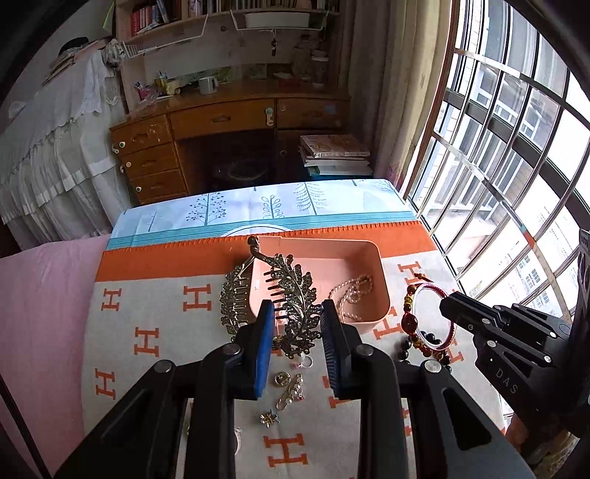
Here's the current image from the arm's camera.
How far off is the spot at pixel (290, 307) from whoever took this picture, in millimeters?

Approx. 128 mm.

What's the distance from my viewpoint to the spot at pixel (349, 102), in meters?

Approx. 0.862 m.

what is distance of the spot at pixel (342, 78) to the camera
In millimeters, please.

Approx. 896 mm.

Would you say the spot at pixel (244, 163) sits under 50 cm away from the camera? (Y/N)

N.

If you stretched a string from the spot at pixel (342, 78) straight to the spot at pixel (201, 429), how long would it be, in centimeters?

Approx. 128.7 cm.

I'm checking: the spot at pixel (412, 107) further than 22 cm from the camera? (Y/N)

Y.

